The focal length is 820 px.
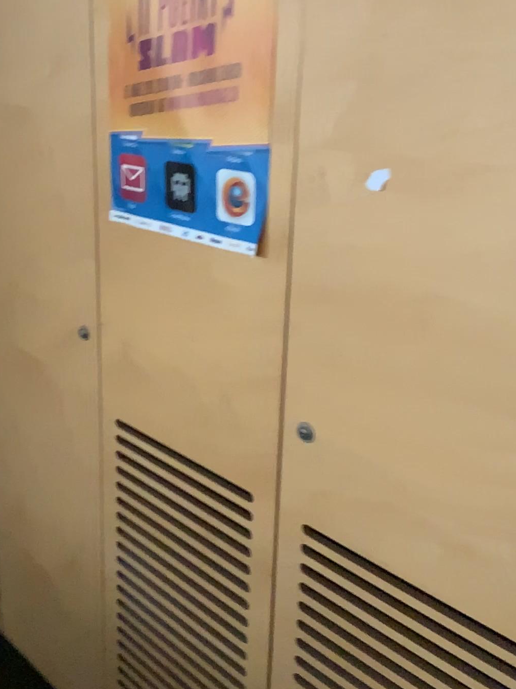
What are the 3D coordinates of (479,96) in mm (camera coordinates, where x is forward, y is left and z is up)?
(975, -266, 296)

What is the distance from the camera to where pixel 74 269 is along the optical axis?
1.70 m

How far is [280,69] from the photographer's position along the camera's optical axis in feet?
3.91

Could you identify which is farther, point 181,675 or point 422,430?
point 181,675

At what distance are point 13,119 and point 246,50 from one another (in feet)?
2.49

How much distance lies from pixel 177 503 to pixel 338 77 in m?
0.89

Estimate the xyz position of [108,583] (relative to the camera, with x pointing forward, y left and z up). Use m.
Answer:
(1.90, 0.35, -0.55)

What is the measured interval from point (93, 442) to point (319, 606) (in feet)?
2.17

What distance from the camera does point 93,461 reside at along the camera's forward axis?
182cm

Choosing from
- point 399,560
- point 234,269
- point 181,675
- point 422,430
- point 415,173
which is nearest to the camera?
point 415,173

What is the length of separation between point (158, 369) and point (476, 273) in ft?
2.38

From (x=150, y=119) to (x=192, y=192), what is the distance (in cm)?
16

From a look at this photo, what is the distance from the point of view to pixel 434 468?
1.15m

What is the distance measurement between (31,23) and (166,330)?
71 centimetres

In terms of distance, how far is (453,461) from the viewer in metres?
1.12

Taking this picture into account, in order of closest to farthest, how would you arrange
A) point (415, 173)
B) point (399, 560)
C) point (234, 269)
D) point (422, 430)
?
point (415, 173), point (422, 430), point (399, 560), point (234, 269)

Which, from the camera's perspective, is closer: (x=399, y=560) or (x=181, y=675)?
(x=399, y=560)

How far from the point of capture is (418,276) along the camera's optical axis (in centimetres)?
110

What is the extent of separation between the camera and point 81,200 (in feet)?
5.32

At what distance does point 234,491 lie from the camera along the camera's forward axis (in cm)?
148

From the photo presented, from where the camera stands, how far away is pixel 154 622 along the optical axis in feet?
5.87

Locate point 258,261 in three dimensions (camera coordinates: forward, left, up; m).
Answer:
(1.31, 0.00, 0.13)
